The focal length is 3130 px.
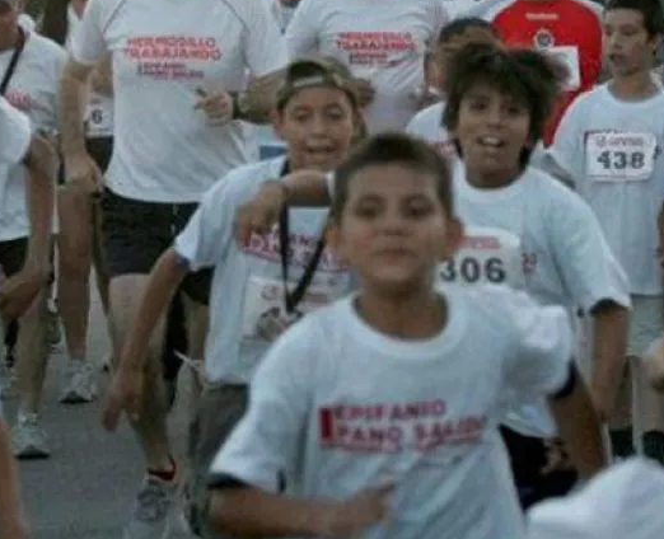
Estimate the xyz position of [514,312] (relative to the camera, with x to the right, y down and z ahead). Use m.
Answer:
(0.34, 0.08, 5.78)

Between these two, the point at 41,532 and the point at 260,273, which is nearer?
the point at 260,273

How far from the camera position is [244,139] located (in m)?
11.0

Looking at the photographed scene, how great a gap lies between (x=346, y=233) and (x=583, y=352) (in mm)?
5147

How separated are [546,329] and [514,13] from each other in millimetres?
6617

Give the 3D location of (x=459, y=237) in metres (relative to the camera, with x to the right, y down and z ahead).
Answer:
(0.25, -0.06, 6.03)

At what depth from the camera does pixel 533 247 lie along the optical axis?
7.75 meters

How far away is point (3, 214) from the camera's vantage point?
491 inches

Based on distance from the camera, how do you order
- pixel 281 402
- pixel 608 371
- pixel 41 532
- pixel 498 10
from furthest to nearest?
pixel 498 10 > pixel 41 532 > pixel 608 371 > pixel 281 402

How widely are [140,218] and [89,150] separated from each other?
10.4 feet

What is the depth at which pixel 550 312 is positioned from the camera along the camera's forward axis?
5851mm

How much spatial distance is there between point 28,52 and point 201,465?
5.28 metres

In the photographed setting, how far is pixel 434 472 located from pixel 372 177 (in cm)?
56

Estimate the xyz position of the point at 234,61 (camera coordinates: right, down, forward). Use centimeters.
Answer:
(-33, -71, 1075)

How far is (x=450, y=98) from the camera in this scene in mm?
8019

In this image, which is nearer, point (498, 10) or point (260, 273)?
point (260, 273)

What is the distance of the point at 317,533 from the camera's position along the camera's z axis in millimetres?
4937

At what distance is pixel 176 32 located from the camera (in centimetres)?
1070

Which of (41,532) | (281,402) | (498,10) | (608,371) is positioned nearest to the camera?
(281,402)

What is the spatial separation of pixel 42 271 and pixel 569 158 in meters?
2.64

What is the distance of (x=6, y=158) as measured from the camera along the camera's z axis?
9143 mm

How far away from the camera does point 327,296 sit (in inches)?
307
